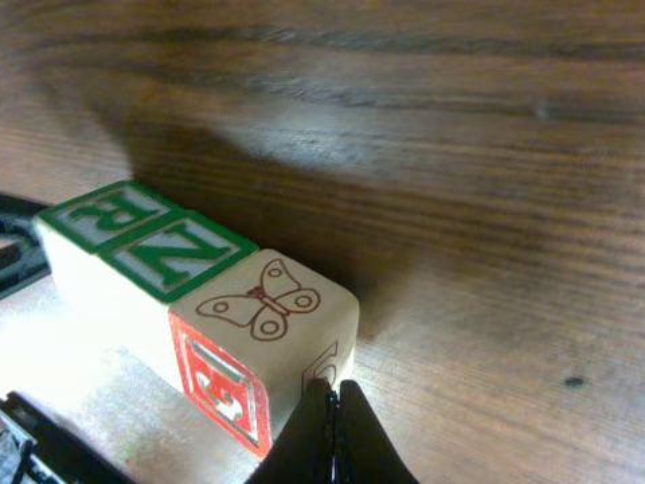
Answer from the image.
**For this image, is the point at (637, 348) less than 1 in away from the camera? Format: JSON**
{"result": false}

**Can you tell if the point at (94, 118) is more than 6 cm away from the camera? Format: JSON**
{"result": true}

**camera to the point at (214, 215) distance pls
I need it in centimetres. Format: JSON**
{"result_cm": 12.6}

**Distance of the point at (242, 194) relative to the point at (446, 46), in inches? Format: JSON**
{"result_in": 2.5}

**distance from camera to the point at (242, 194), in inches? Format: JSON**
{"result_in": 4.5}

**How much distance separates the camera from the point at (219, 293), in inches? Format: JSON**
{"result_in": 3.8}

